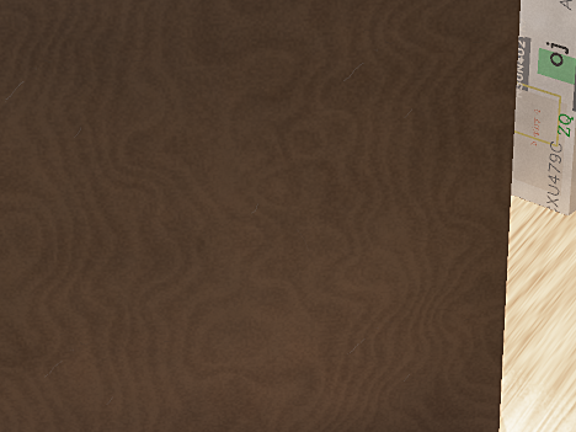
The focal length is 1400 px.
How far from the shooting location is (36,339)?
0.431 metres

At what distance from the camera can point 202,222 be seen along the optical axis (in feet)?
1.359

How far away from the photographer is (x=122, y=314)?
16.86 inches

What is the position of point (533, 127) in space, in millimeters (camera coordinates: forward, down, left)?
(582, -37, -103)

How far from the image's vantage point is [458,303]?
0.435 meters

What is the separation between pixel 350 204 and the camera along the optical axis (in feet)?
1.362

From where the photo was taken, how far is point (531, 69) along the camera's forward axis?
0.570 m

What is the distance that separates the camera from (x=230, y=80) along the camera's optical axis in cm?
39.2

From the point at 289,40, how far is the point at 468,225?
0.270 feet

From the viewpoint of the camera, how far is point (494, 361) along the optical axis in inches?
17.62

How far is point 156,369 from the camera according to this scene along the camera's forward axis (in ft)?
1.442

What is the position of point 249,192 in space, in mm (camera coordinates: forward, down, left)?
(411, -7, 11)

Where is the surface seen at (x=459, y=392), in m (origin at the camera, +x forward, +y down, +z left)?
(0.453, 0.057, -0.056)
